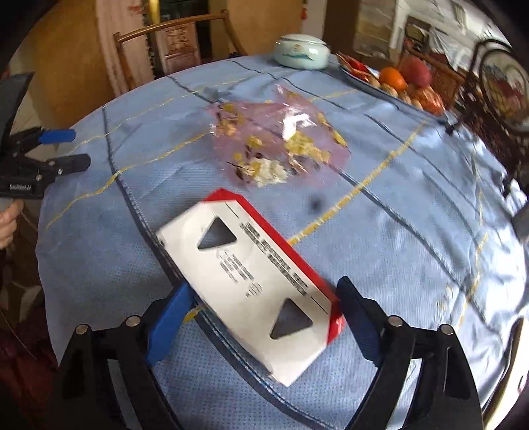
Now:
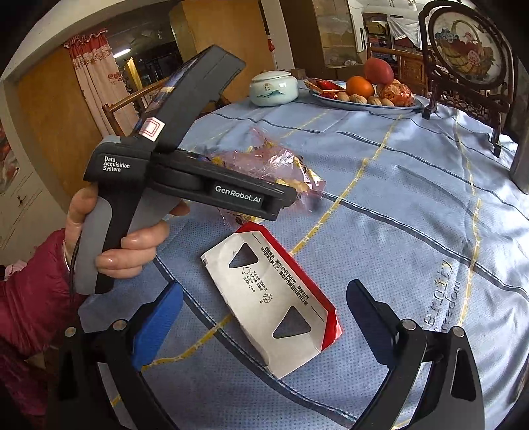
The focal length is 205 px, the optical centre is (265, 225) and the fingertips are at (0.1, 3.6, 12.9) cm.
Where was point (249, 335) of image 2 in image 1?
[236, 335]
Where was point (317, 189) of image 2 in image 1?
[338, 165]
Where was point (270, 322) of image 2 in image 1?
[264, 320]
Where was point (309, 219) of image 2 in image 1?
[325, 198]
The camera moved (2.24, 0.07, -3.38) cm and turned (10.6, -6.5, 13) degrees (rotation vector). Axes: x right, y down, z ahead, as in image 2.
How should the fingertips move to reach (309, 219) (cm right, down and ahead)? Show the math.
Match in image 1: (325, 198)
Lens distortion: small
Corrected for the turn = (325, 198) rotated by (-10.6, 6.5, -13) degrees = (346, 220)
Shift in x = 346 - 309 = 37 px
Pixels from centre = 346 - 265 = 81 px
Depth = (focal length * move right - pixels from centre * move ahead) / shift = (205 * 2.24 - 81 * (-3.38)) / 37 = (459.2 - (-273.78)) / 37 = 732.98 / 37 = 19.8 cm
Right of the camera = (x - centre x) * depth / focal length = (309 - 265) * 19.8 / 205 = 4.2 cm
Down from the camera = (y - centre y) * depth / focal length = (219 - 225) * 19.8 / 205 = -0.6 cm
Offset = (right, down, depth) - fingertips = (4.2, -0.6, 19.8) - (0.1, 3.6, 12.9) = (4.1, -4.2, 6.9) cm
Is that point where the fingertips would close? no
